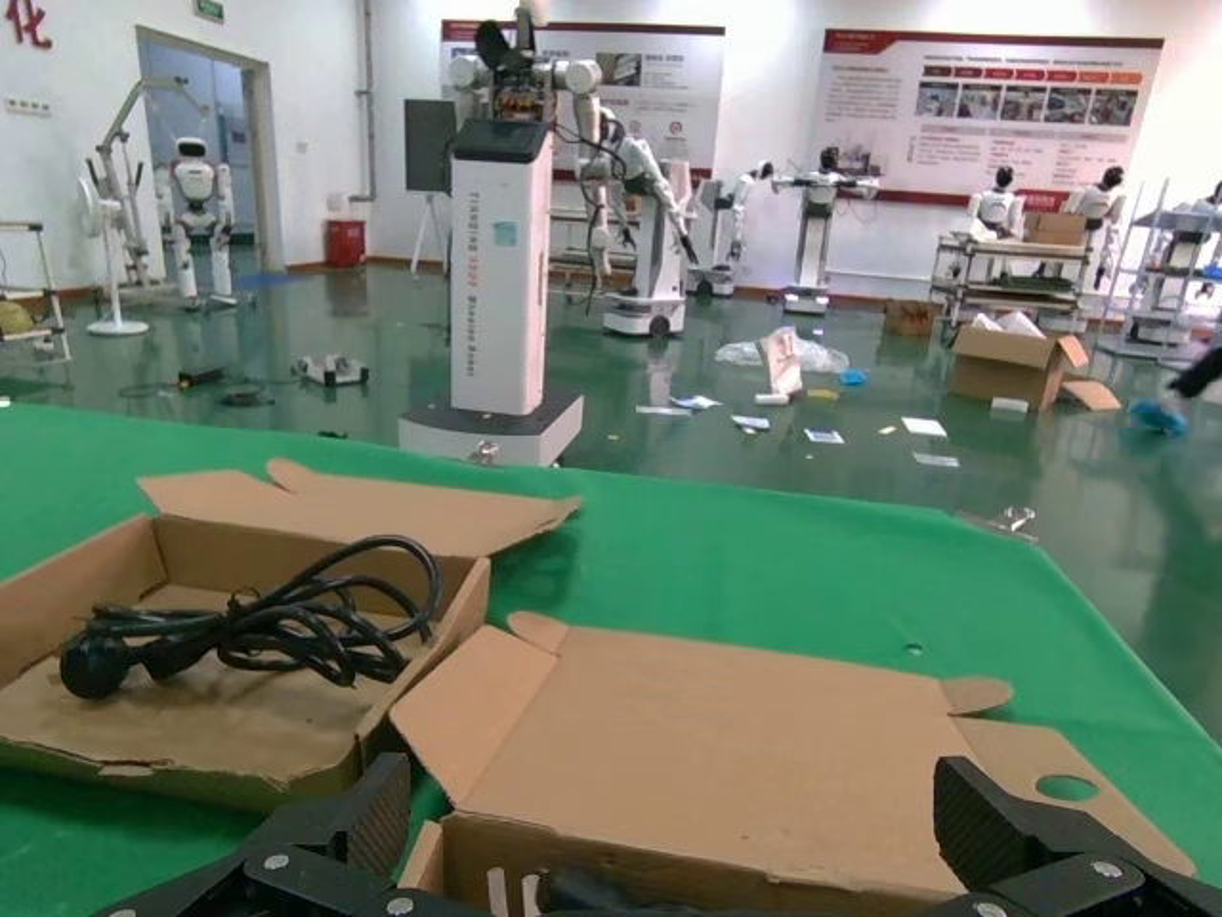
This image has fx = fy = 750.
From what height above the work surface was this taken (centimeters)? The camera is at 28.7 cm.
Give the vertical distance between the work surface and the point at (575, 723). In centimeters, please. It's 3.2 cm up.
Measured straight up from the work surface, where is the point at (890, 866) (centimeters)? It's 4.2 cm up.
